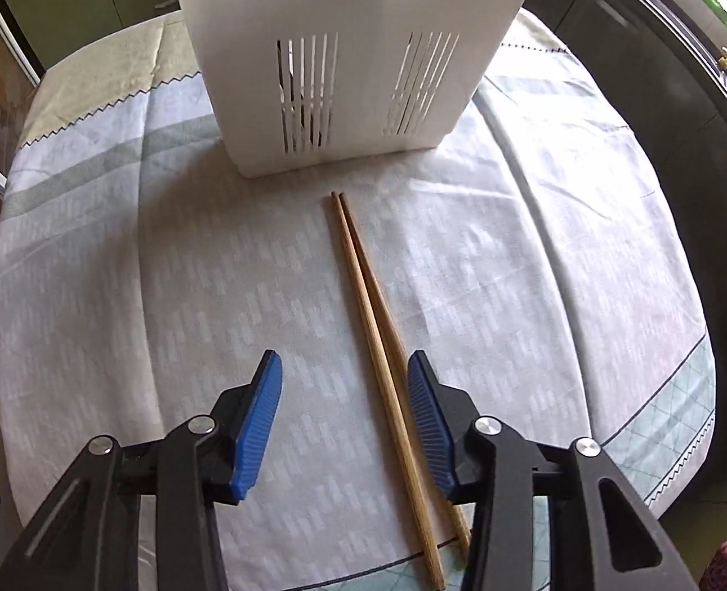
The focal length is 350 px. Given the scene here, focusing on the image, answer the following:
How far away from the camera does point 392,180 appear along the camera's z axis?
0.651 ft

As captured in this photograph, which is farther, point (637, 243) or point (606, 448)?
point (637, 243)

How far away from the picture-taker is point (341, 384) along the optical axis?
16.7cm

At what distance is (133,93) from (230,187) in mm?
138

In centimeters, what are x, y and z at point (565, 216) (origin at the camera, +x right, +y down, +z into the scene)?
(14.4, -5.4, 21.3)

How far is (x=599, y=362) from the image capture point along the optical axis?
19.0 cm

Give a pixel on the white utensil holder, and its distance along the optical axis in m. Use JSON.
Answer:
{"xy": [346, 18], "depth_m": 0.095}

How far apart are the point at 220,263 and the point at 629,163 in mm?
362

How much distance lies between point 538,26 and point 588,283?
334 millimetres

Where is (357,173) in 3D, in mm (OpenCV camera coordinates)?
(-3, -72, 196)

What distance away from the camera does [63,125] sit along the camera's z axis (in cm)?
17.7

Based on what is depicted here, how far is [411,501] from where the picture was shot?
0.156 m

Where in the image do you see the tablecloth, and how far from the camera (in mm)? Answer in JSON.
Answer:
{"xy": [121, 272], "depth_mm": 162}

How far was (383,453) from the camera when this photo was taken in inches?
6.36

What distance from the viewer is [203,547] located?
43 millimetres

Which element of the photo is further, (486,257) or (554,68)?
(554,68)

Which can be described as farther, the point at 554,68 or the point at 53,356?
the point at 554,68

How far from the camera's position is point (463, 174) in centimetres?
20.7

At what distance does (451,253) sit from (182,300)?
0.492 feet
